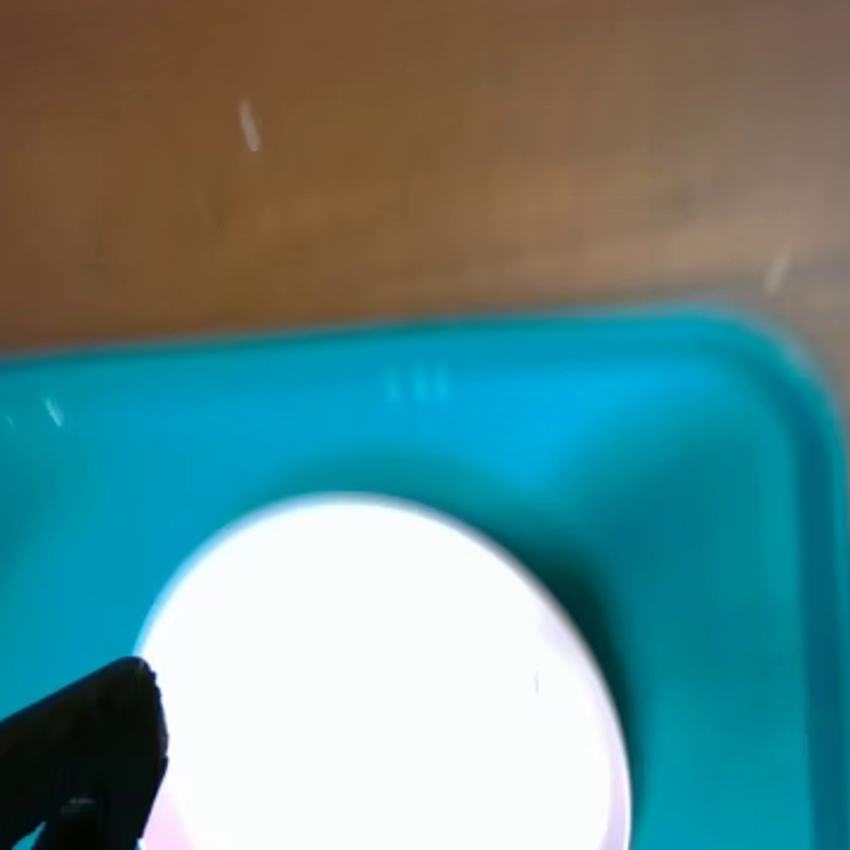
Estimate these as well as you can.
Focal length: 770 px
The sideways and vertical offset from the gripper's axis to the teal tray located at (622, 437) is 1.2 inches to the right and 1.6 inches down.
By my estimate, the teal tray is 10.1 inches from the camera.
